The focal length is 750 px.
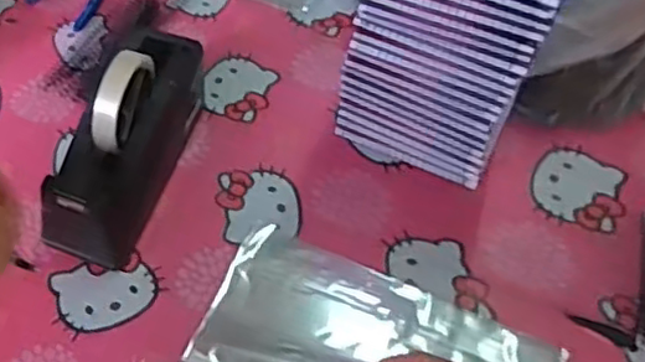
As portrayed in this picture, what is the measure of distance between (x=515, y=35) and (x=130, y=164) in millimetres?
315

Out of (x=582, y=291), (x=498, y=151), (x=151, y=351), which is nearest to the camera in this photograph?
(x=151, y=351)

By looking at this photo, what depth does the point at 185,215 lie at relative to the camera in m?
0.677

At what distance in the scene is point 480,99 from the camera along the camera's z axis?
0.643 metres

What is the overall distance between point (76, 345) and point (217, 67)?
1.071 feet

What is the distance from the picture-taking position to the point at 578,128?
0.772 metres

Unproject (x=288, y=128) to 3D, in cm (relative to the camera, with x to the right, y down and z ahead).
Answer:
(-3.5, -5.2, 74.9)

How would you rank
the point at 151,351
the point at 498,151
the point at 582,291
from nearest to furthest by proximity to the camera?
the point at 151,351 < the point at 582,291 < the point at 498,151

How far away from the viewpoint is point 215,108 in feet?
2.476

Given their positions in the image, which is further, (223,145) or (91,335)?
(223,145)

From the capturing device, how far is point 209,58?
792 mm

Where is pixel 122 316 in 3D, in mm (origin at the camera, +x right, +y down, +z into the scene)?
(-167, 114, 621)

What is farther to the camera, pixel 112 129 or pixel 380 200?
pixel 380 200

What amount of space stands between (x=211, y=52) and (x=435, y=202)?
276 mm

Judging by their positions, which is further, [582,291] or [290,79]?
[290,79]

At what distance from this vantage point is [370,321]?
2.121 feet

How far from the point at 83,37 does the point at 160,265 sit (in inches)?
11.74

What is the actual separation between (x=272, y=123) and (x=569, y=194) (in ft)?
0.889

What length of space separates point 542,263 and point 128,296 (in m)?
0.349

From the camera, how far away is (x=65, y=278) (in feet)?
2.064

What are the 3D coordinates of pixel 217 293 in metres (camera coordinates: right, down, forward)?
(-0.089, 0.093, 0.637)

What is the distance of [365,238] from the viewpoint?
69.1 centimetres

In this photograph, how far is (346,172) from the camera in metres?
0.727
